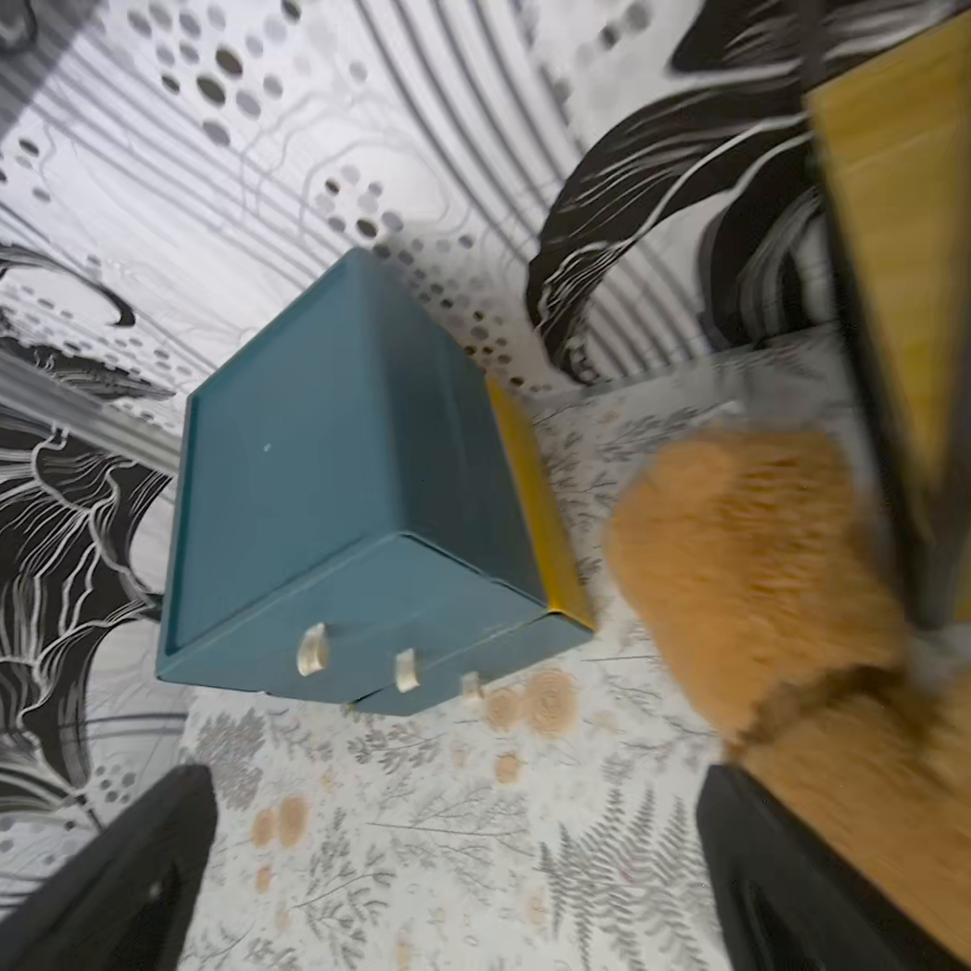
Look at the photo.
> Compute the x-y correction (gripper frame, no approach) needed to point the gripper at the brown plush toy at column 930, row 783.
Move the gripper 16.9 centimetres right and 8.8 centimetres down.
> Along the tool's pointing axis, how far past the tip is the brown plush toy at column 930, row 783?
Looks like 6.8 centimetres.
